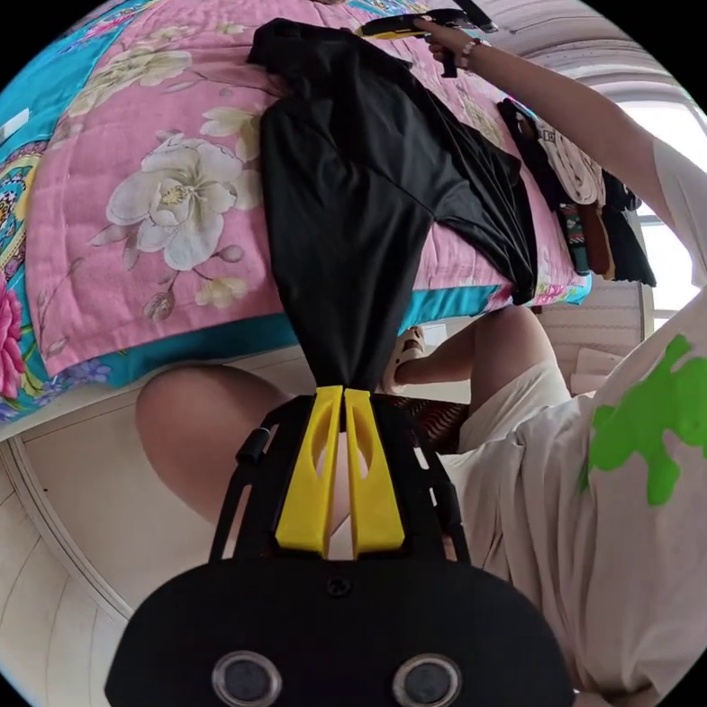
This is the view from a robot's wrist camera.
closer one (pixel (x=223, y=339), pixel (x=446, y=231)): pixel (x=223, y=339)
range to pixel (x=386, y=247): 0.28m
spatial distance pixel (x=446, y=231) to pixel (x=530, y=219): 0.38m
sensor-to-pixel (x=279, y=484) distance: 0.07m
